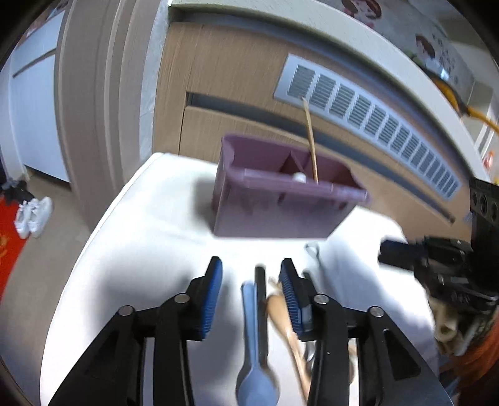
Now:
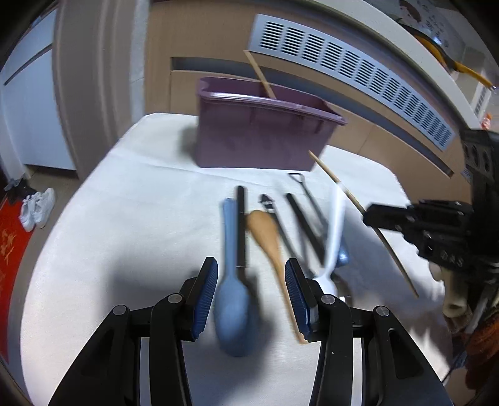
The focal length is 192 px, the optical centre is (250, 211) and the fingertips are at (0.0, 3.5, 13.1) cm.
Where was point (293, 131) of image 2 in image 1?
[318, 209]
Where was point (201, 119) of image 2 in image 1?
[224, 194]
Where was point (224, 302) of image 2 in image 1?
[249, 389]
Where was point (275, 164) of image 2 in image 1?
[293, 234]
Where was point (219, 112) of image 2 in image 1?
[247, 194]
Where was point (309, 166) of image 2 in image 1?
[325, 235]
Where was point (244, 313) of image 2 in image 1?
[267, 396]
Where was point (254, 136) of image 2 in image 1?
[277, 212]
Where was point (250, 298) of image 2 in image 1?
[271, 383]
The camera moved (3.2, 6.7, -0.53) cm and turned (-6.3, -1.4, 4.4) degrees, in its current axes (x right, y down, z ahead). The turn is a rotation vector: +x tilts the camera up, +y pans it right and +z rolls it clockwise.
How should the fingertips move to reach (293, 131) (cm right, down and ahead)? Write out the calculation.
Match in image 1: (318, 209)
Lens distortion: too large to triangulate
Depth ≈ 22.1 cm
Right of the camera ≈ 5.4 cm
Down from the camera ≈ -10.0 cm
From the fingertips = (right, down, depth) − fingertips = (5.4, -10.0, 22.1) − (0.0, 3.5, 13.1) = (5.4, -13.5, 9.0) cm
Between the fingers? no
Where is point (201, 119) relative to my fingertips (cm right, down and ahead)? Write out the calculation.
Match in image 1: (224, 194)
Lens distortion: too large to triangulate
Depth ≈ 18.8 cm
Right of the camera ≈ -5.4 cm
Down from the camera ≈ -10.0 cm
From the fingertips = (right, down, depth) − fingertips = (-5.4, -10.0, 18.8) − (0.0, 3.5, 13.1) = (-5.4, -13.5, 5.7) cm
Between the fingers? no
